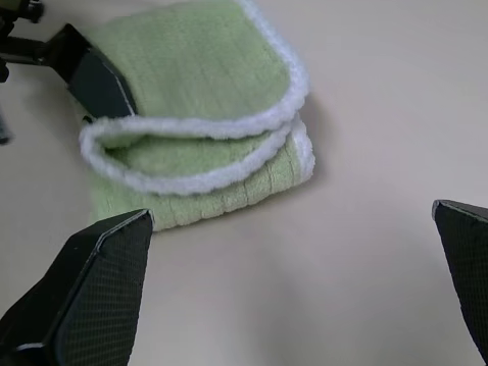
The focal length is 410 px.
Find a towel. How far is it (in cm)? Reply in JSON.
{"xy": [214, 140], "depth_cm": 20.4}
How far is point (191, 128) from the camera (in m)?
0.198
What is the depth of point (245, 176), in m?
0.200
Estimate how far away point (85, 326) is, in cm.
6.3
